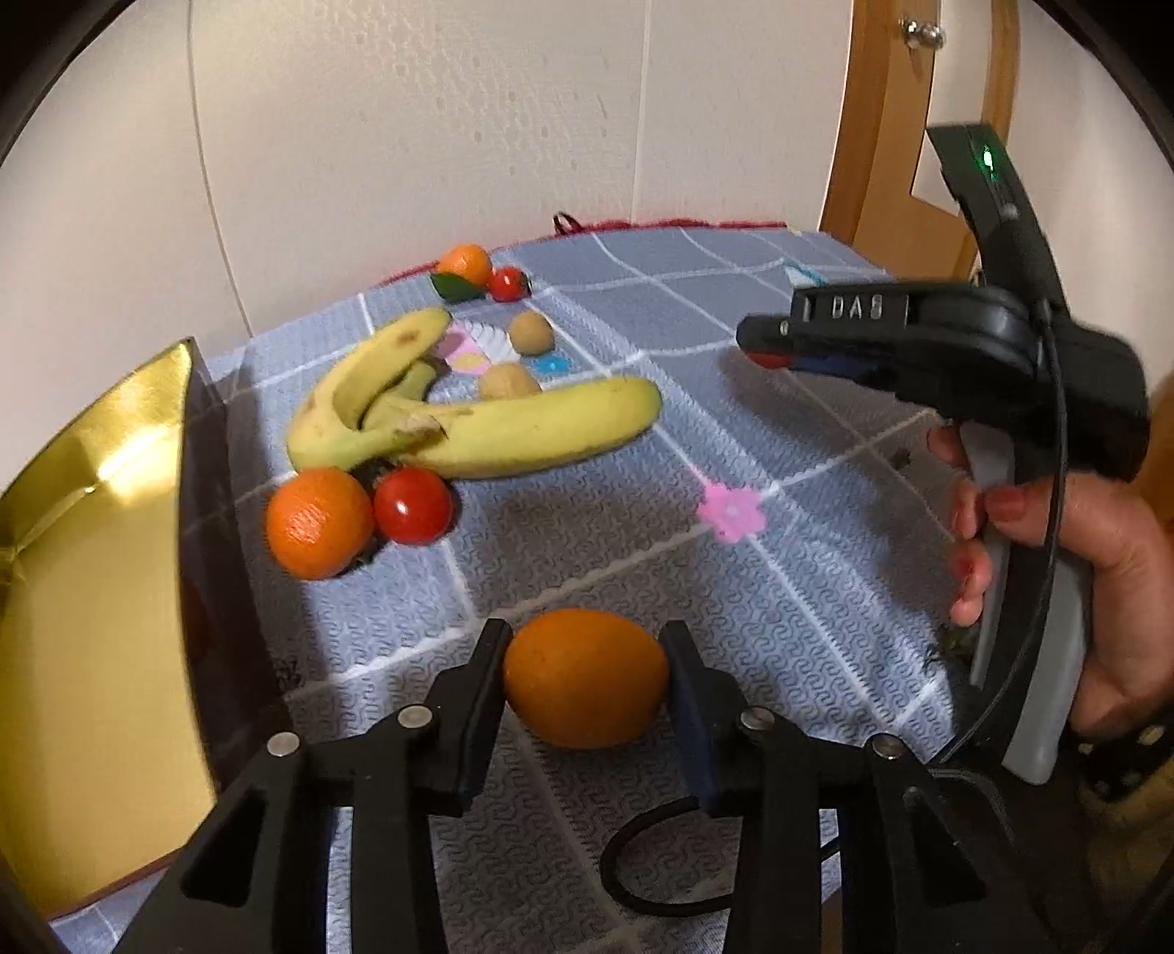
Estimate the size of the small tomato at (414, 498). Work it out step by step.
Actual span ≈ 2.8 cm
Endpoints: (414, 467), (414, 546)
Span in the image = 546 - 467 = 79 px
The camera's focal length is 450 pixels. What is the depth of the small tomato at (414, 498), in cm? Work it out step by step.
Depth = focal length × actual span / span in the image = 450 × 2.8 / 79 = 15.9 cm
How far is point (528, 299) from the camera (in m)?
0.290
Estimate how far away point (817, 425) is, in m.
0.214
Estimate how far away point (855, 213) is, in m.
0.552
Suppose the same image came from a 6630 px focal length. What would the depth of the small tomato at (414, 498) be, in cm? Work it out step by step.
Depth = focal length × actual span / span in the image = 6630 × 2.8 / 79 = 235.0 cm
